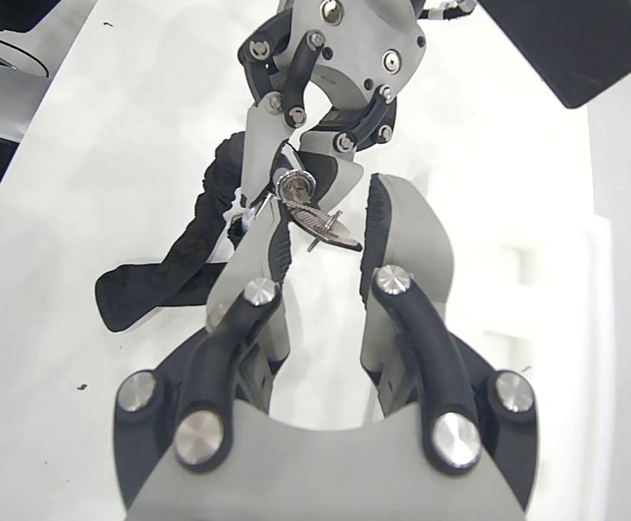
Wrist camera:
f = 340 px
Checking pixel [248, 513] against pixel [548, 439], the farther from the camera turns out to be pixel [548, 439].
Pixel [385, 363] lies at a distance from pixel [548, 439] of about 31cm.
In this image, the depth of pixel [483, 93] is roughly 37cm.
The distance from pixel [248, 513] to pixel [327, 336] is 27cm.
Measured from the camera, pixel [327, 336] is 32cm away.
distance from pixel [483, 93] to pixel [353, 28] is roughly 30cm
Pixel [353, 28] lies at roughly 15cm from the camera.
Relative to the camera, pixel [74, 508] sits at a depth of 28cm.
